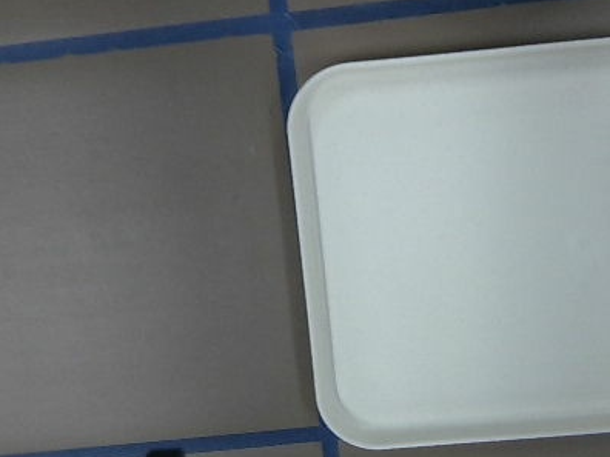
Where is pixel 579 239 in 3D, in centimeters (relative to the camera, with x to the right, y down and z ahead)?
(15.3, 0.6, 39.1)

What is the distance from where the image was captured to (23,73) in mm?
395

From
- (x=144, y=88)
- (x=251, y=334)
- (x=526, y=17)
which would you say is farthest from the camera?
(x=251, y=334)

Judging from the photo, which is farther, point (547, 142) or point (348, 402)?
point (348, 402)

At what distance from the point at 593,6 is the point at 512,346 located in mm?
192

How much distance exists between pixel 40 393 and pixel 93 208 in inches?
4.72

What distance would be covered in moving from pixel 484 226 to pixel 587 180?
61mm

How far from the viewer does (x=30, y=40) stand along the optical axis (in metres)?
0.391

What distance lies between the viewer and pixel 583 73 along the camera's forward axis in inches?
14.56

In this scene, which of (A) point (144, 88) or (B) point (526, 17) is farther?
(A) point (144, 88)

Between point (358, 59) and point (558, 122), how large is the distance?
0.370 ft

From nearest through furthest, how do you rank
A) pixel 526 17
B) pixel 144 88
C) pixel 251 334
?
pixel 526 17 → pixel 144 88 → pixel 251 334

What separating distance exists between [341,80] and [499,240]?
0.125 meters

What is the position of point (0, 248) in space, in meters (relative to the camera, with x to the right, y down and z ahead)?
(-0.173, 0.011, 0.420)

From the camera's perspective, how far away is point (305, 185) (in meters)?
0.395

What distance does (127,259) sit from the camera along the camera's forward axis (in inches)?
16.38

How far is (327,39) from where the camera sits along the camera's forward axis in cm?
37.8

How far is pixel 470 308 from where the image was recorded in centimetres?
40.5

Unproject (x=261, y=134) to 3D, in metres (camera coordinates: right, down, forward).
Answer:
(-0.024, -0.052, 0.393)

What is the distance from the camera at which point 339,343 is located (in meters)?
0.416

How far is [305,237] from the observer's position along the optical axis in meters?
0.402
